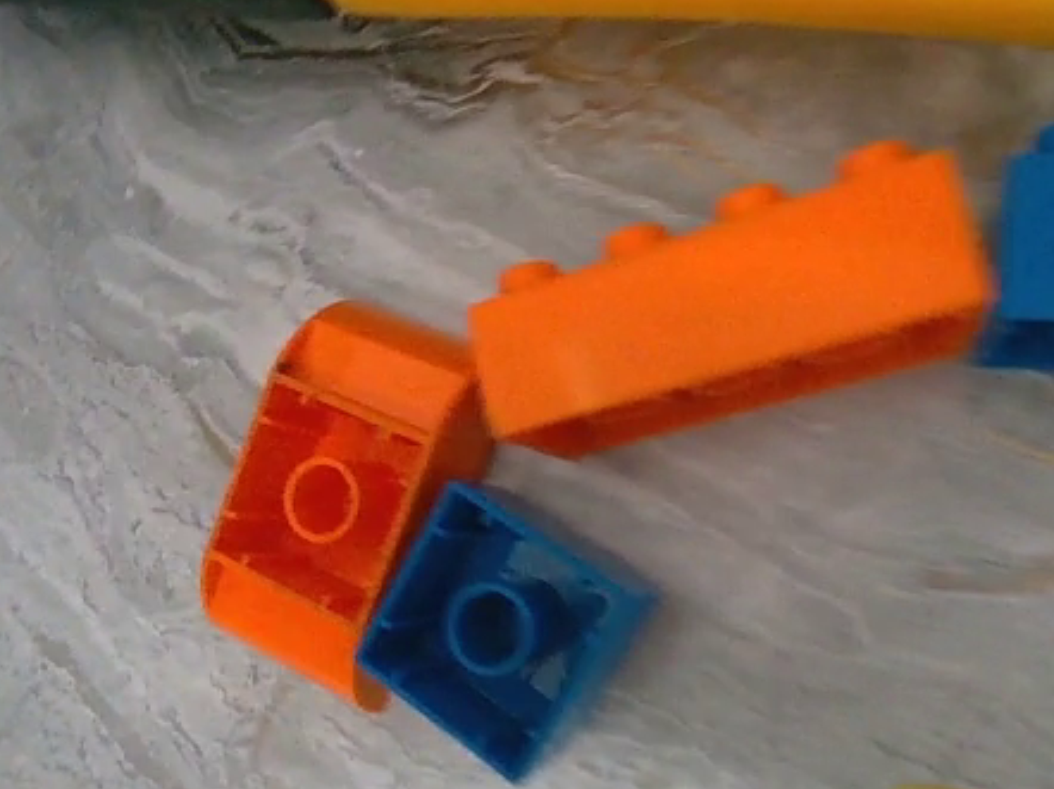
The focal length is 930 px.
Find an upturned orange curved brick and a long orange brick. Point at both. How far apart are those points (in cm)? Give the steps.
Upturned orange curved brick: at (325, 496), depth ≈ 14.6 cm
Long orange brick: at (735, 330), depth ≈ 11.5 cm
Difference in the image plane ≈ 6.2 cm
Depth difference = 14.6 − 11.5 = 3.1 cm
Distance = √(difference in the image plane² + depth difference²) = √(6.2² + 3.1²) = 6.9 cm
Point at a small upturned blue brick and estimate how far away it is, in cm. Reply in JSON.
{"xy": [501, 630], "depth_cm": 14.0}
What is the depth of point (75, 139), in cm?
19.5
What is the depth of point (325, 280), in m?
0.172
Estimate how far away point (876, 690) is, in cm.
13.6
